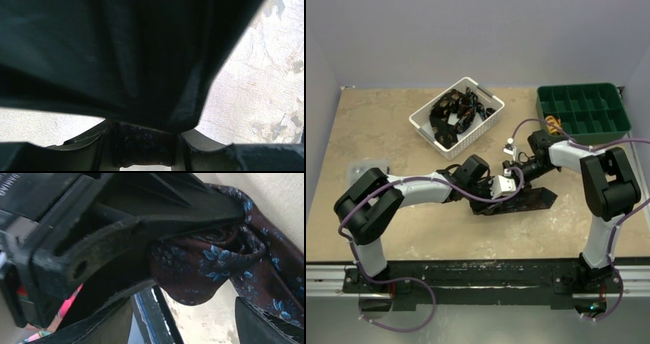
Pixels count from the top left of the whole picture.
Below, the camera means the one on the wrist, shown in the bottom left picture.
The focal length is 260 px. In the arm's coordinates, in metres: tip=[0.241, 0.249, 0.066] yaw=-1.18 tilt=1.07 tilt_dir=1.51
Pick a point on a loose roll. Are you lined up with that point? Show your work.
Loose roll: at (208, 261)
Spot straight below the gripper: (201, 294)
Error right in the image ≈ 0.005 m
Error up in the image ≈ 0.023 m
Image right, in the arm's axes = (cos(yaw), sin(yaw)) = (cos(-1.18), sin(-1.18)) = (0.381, -0.925)
Image up, in the arm's axes = (-sin(yaw), cos(yaw)) = (0.925, 0.381)
Move = error right · image right + error up · image up = 0.005 · (0.381, -0.925) + 0.023 · (0.925, 0.381) = (0.023, 0.004) m
New position = tip + move = (0.241, 0.249) + (0.023, 0.004) = (0.264, 0.253) m
Length of the move = √(0.023² + 0.004²) = 0.023 m
Lined up (within 0.02 m)? 0.023 ≥ 0.02, so no
